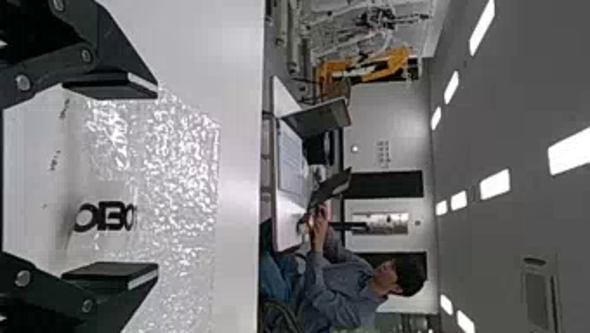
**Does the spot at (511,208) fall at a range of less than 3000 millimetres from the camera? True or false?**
false

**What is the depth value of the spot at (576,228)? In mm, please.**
3010 millimetres

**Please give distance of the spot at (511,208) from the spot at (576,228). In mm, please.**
1348 millimetres

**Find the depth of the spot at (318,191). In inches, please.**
72.5 inches

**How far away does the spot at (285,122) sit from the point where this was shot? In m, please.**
1.330 metres

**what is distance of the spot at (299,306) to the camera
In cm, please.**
193.9 centimetres

